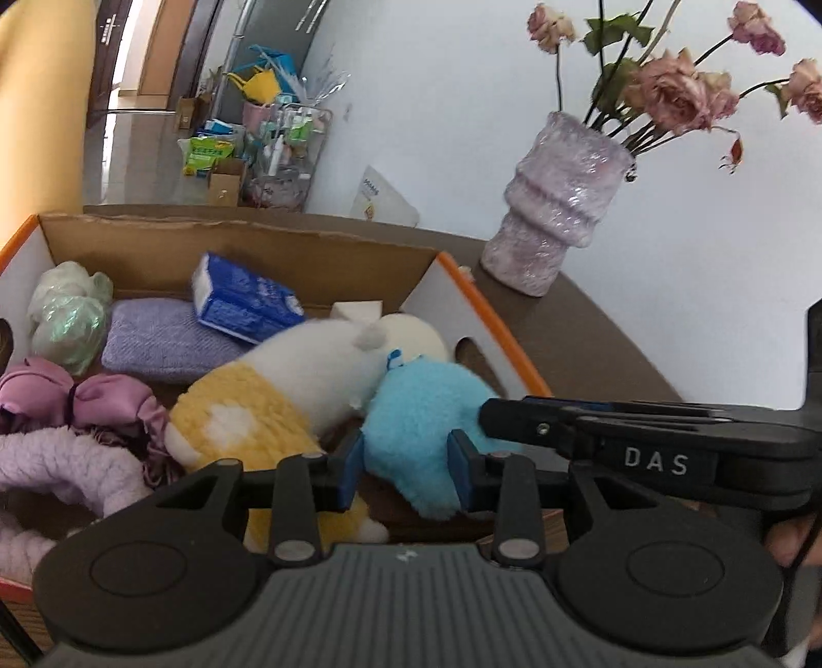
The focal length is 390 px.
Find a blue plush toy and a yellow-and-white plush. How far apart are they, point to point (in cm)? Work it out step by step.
Blue plush toy: pixel (424, 400), depth ≈ 15.8 cm
Yellow-and-white plush: pixel (261, 409), depth ≈ 14.9 cm
Gap in the image plane ≈ 6.7 cm
Depth gap = 15.8 - 14.9 = 0.9 cm
Straight-line distance = √(gap in the image plane² + depth gap²) = √(6.7² + 0.9²) = 6.8 cm
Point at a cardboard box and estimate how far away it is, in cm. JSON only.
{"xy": [226, 174], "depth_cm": 171.8}
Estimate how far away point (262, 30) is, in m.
1.807
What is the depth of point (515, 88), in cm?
75.2
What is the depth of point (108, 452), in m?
0.103
